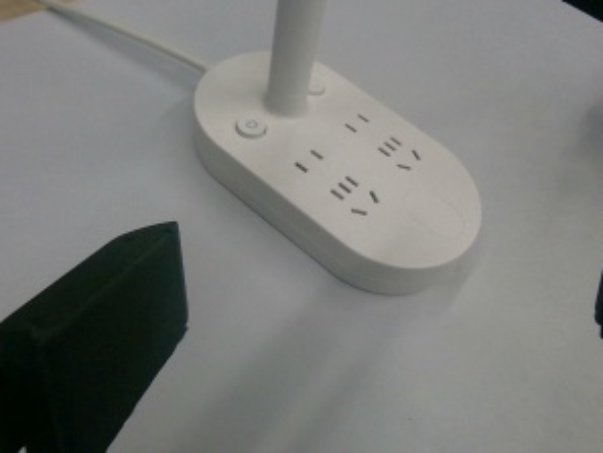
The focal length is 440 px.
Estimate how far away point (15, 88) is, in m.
0.25
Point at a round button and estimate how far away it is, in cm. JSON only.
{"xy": [252, 126], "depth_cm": 23.5}
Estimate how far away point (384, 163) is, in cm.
24.4
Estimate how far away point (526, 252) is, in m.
0.27
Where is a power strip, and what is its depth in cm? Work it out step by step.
Pixel: (362, 189)
Edge pixels: (203, 77), (457, 259)
Span in the image = √((457 − 203)² + (259 − 77)²) = 312 px
Actual span ≈ 17.3 cm
Depth = focal length × actual span ÷ span in the image = 440 × 17.3 ÷ 312 = 24.4 cm
